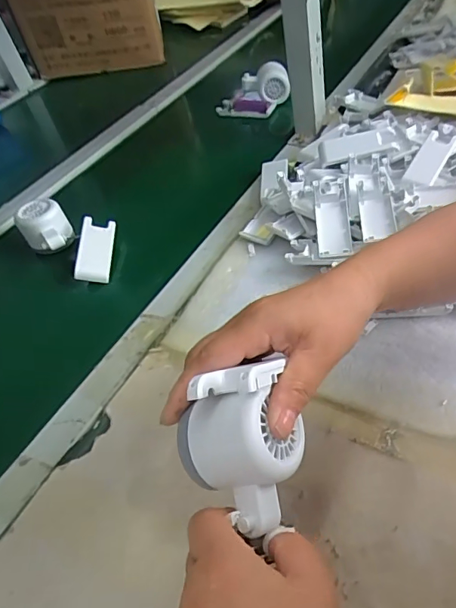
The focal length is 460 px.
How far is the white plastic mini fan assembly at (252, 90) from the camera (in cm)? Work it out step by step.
Endpoints: (221, 116), (280, 63)
Physical span ≈ 14.3 cm
Apparent span = √((280 - 221)² + (116 - 63)²) = 79 px
Distance from the camera = focal length × physical span / apparent span = 460 × 14.3 / 79 = 83.3 cm
